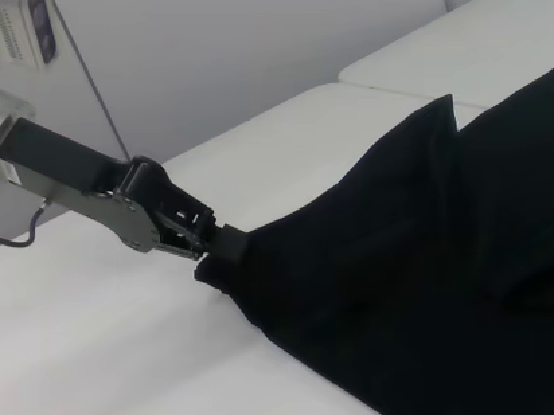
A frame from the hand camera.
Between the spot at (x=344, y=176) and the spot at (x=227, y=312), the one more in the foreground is the spot at (x=227, y=312).
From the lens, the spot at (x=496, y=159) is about fifty-five centimetres away.
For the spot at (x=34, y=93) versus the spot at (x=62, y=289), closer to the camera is the spot at (x=62, y=289).
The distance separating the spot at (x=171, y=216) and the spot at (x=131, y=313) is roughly thirteen centimetres.
